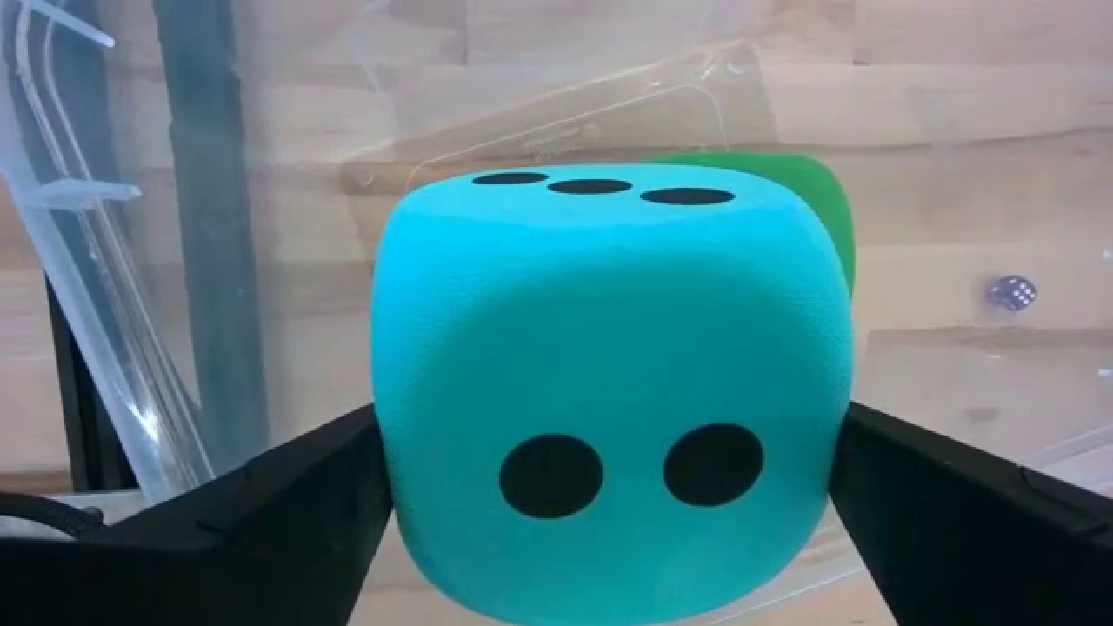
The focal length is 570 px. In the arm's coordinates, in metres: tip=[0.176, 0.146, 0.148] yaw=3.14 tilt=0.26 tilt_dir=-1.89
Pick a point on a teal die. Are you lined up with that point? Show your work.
Teal die: at (613, 341)
Spot straight below the gripper: (613, 415)
Error right in the picture ~ -0.004 m
Error up in the picture ~ 0.019 m
Picture right, in the arm's axes = (cos(yaw), sin(yaw)) = (cos(3.14), sin(3.14)) = (-1.000, 0.002)
Picture up, in the arm's axes = (-sin(yaw), cos(yaw)) = (-0.002, -1.000)
Move = error right * picture right + error up * picture up = -0.004 * (-1.000, 0.002) + 0.019 * (-0.002, -1.000) = (0.004, -0.019) m
New position = tip + move = (0.176, 0.146) + (0.004, -0.019) = (0.180, 0.127) m
Length of the move = sqrt(0.004**2 + (-0.019)**2) = 0.019 m
Lined up (within 0.02 m)? 0.019 < 0.02, so yes
